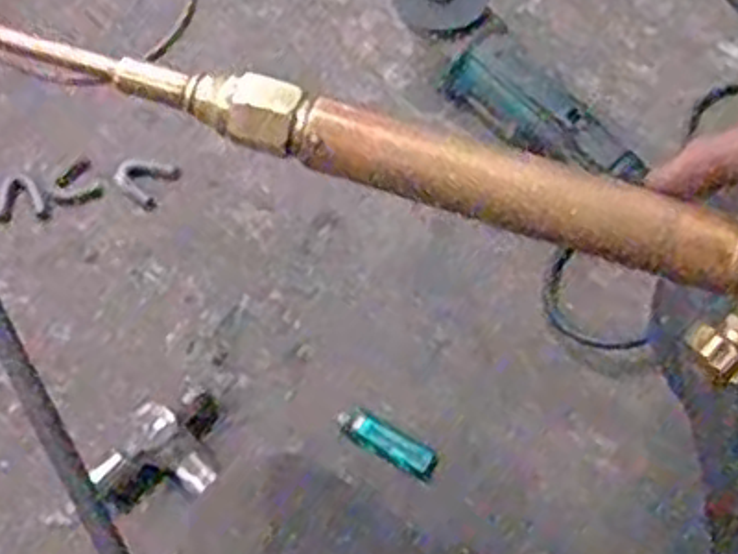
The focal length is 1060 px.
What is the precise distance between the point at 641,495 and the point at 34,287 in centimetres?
53.0

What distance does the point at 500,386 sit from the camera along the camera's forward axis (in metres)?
0.88

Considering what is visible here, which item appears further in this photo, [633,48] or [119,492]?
[633,48]

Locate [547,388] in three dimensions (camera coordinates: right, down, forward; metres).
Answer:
(0.148, 0.093, 0.884)

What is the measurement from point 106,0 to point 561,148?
45.0 centimetres

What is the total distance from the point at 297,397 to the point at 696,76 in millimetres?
485

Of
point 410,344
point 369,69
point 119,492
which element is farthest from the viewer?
point 369,69

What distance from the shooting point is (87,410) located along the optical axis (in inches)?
33.75

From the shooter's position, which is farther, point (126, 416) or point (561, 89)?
point (561, 89)

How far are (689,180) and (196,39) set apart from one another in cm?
72.6

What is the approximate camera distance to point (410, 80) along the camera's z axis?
1004mm

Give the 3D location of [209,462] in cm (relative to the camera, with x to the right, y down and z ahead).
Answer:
(-12.4, 14.5, 83.1)

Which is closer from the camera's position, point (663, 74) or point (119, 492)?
point (119, 492)

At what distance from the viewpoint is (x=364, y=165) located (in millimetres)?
379

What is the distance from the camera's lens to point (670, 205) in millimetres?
364

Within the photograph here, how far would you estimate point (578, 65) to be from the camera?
1.00 m

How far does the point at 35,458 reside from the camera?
33.30 inches

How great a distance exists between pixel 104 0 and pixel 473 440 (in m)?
0.54

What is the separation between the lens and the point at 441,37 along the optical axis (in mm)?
932

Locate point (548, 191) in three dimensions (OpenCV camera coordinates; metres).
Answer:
(0.062, -0.030, 0.367)

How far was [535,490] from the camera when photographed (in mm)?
841

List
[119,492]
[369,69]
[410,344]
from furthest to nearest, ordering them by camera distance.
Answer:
[369,69] → [410,344] → [119,492]

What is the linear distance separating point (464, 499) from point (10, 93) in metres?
0.54
